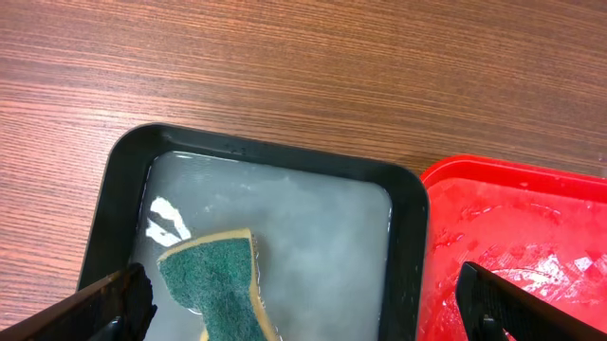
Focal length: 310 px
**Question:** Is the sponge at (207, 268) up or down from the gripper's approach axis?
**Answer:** down

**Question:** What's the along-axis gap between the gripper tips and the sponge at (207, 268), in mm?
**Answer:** approximately 62 mm

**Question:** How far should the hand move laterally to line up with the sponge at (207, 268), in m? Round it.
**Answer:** left: 0.05 m

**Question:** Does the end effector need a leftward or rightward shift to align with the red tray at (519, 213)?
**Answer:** right

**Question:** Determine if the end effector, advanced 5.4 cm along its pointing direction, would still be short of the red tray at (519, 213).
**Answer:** yes

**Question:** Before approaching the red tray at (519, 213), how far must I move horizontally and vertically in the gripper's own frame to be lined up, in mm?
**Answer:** right: 163 mm; down: 58 mm

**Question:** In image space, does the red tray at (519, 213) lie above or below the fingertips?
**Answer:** above

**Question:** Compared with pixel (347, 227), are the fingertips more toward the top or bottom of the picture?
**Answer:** bottom

